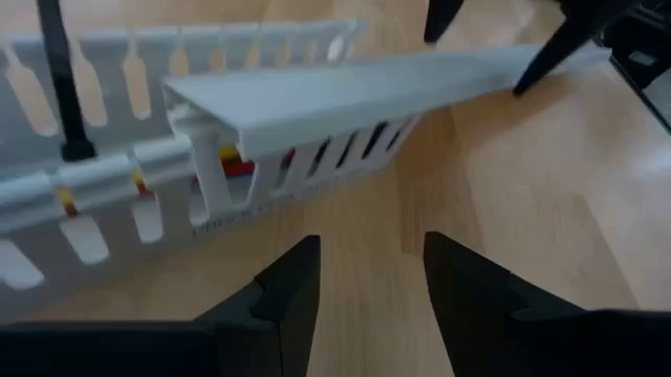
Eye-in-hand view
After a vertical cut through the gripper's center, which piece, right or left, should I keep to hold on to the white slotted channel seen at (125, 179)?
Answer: Left
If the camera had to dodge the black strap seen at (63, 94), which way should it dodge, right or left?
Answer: Right
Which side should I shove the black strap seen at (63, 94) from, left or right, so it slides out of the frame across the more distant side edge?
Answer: Left
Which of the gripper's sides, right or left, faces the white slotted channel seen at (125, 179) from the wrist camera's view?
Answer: Left
